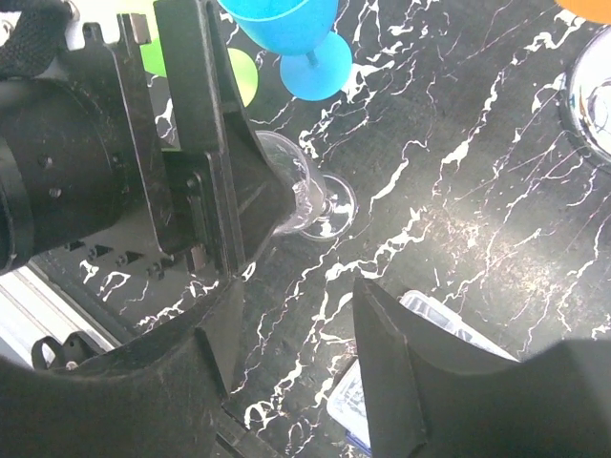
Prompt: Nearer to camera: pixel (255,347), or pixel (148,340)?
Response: Pixel (148,340)

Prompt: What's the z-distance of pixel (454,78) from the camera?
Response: Approx. 40 cm

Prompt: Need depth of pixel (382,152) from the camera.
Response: Approx. 41 cm

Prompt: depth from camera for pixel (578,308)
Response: Approx. 36 cm

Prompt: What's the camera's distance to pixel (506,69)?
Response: Approx. 39 cm

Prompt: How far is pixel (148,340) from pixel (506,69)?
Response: Approx. 41 cm

